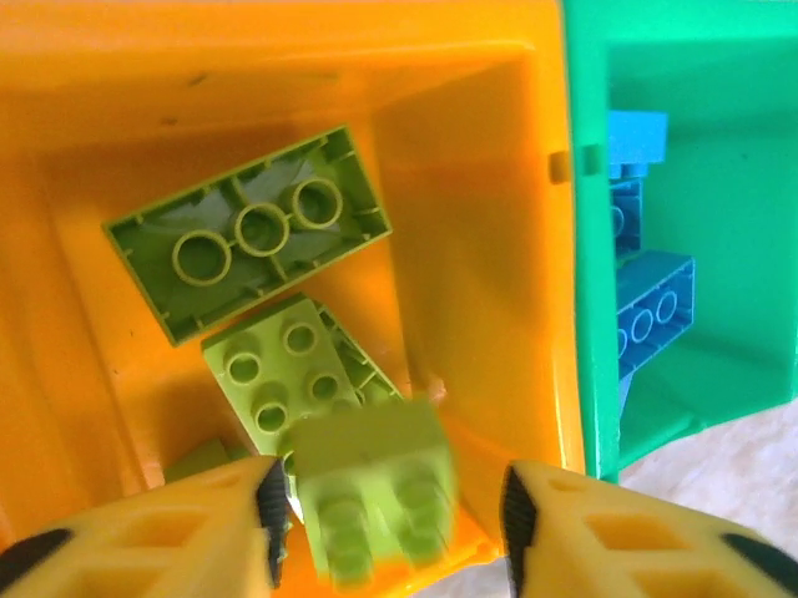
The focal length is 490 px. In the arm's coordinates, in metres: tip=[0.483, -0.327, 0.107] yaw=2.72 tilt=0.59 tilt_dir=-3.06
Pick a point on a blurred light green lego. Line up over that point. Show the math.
Blurred light green lego: at (375, 492)
Where the gripper would land: (389, 476)
Offset right in the image ≈ -0.002 m
Offset up in the image ≈ -0.003 m
Image right, in the arm's axes = (cos(yaw), sin(yaw)) = (cos(2.72), sin(2.72)) = (-0.912, 0.409)
Image up, in the arm's axes = (-sin(yaw), cos(yaw)) = (-0.409, -0.912)
Move = offset right × image right + offset up × image up = -0.002 × (-0.912, 0.409) + (-0.003) × (-0.409, -0.912) = (0.003, 0.002) m
New position = tip + move = (0.483, -0.327) + (0.003, 0.002) = (0.486, -0.325) m
Length of the move = √(0.003² + 0.002²) = 0.004 m
Already lined up (within 0.02 m)? 0.004 < 0.02, so yes
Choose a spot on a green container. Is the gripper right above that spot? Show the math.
Green container: at (723, 249)
Where the gripper would land: (389, 476)
Offset right in the image ≈ 0.163 m
Offset up in the image ≈ 0.038 m
Image right, in the arm's axes = (cos(yaw), sin(yaw)) = (cos(2.72), sin(2.72)) = (-0.912, 0.409)
Image up, in the arm's axes = (-sin(yaw), cos(yaw)) = (-0.409, -0.912)
Move = offset right × image right + offset up × image up = 0.163 × (-0.912, 0.409) + 0.038 × (-0.409, -0.912) = (-0.164, 0.032) m
New position = tip + move = (0.483, -0.327) + (-0.164, 0.032) = (0.319, -0.295) m
Length of the move = √((-0.164)² + 0.032²) = 0.167 m
Lined up (within 0.02 m)? 0.167 ≥ 0.02, so no
